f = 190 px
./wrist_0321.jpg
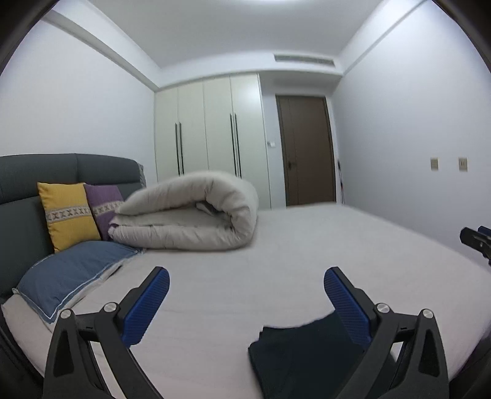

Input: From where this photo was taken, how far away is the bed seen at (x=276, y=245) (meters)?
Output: 0.88 m
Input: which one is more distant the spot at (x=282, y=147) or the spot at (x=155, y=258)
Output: the spot at (x=282, y=147)
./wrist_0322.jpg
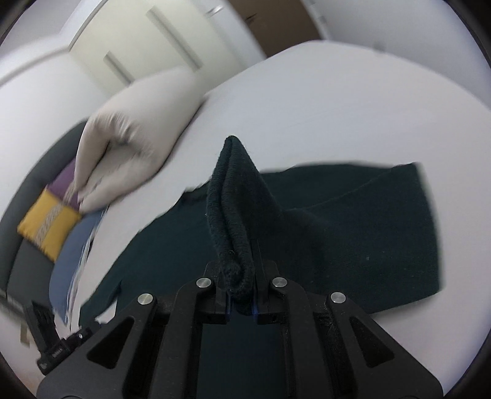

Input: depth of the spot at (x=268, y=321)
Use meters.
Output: 0.07 m
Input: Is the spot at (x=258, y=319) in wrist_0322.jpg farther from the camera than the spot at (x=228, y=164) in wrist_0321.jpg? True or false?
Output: false
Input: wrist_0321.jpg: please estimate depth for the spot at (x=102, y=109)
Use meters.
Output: 1.40 m
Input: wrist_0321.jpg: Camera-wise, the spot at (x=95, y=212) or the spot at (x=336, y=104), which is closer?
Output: the spot at (x=95, y=212)
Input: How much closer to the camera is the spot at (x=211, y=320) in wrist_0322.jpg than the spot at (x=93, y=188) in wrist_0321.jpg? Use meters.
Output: 0.93 m
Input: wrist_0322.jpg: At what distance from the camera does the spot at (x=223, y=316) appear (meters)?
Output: 0.07 m
